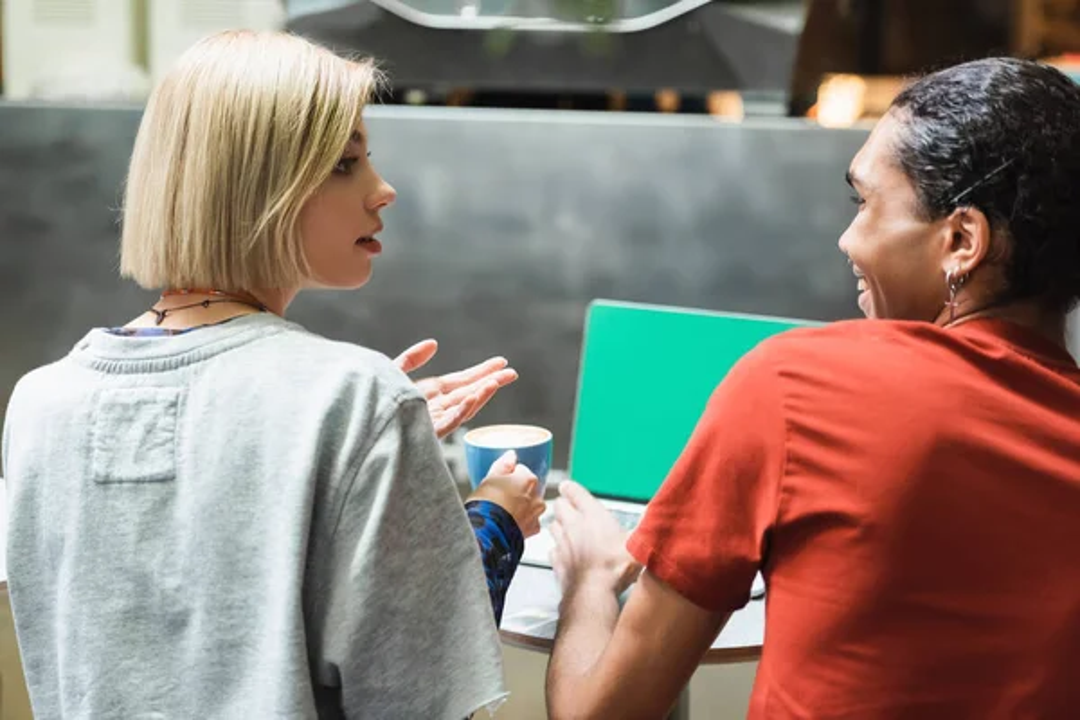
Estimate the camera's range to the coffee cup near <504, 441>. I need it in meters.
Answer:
1.80
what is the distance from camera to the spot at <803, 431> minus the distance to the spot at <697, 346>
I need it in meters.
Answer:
-0.79
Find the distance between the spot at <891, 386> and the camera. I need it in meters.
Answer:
1.34
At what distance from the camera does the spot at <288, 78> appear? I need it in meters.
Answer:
1.40
